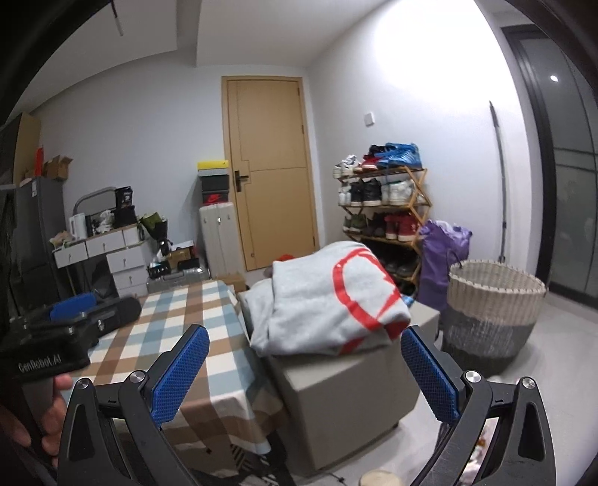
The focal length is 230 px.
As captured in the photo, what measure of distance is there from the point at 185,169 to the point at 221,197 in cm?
56.5

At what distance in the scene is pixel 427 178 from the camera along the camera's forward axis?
1386 mm

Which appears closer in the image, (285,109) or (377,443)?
(377,443)

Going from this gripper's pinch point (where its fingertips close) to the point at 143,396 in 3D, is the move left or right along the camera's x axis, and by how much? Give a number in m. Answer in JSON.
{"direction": "left", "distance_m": 0.062}

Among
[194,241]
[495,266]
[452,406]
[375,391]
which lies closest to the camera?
[452,406]

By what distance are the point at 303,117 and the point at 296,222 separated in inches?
51.42

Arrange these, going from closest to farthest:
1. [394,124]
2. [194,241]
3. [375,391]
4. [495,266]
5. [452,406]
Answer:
[452,406]
[375,391]
[495,266]
[394,124]
[194,241]

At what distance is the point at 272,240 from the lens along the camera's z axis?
250.6 centimetres

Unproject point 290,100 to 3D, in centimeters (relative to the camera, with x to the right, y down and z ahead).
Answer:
(-19.7, -190.5, 228.1)

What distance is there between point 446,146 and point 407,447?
1.599 meters

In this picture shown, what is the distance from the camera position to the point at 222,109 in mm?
1959

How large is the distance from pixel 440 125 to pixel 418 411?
1599mm

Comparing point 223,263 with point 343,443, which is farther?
point 223,263

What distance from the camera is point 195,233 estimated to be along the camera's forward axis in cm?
210.0

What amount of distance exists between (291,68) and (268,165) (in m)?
1.439

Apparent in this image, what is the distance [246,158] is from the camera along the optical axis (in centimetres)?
219.7

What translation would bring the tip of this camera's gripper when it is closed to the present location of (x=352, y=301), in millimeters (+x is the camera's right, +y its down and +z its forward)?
(87, 44, 311)

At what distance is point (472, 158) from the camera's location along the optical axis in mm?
1025

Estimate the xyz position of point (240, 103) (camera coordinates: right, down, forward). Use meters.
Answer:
(-0.727, -1.711, 2.029)

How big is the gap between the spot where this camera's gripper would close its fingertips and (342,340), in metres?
0.297

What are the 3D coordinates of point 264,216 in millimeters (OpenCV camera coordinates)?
(-455, -467, 2414)

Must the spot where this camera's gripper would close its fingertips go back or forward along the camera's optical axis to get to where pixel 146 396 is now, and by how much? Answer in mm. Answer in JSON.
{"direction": "back", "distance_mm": 71}

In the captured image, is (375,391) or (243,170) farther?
(243,170)

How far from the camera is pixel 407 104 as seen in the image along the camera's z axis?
1.300 meters

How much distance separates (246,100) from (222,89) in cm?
31.6

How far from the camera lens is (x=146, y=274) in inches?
60.44

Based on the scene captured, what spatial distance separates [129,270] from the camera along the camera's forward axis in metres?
1.455
